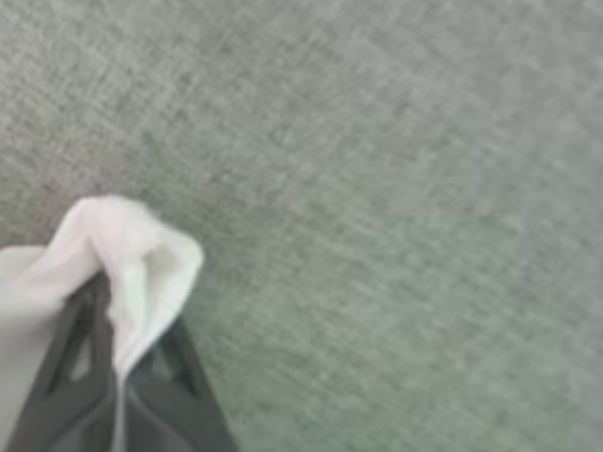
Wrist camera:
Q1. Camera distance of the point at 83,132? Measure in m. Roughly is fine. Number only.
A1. 0.08

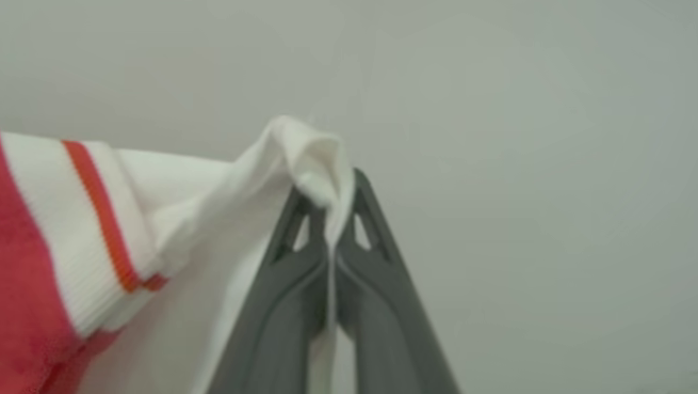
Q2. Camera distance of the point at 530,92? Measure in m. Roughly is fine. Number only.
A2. 0.38

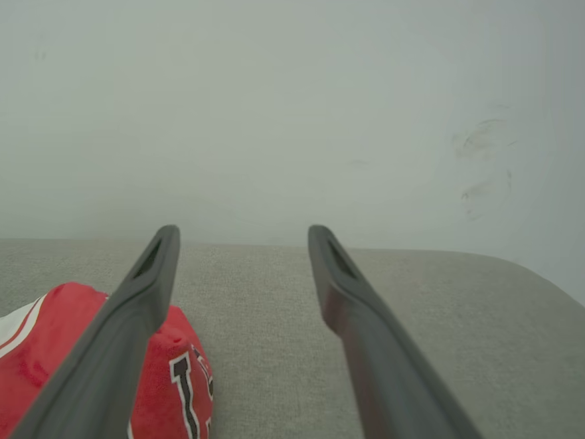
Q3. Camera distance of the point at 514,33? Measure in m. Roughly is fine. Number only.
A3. 0.52

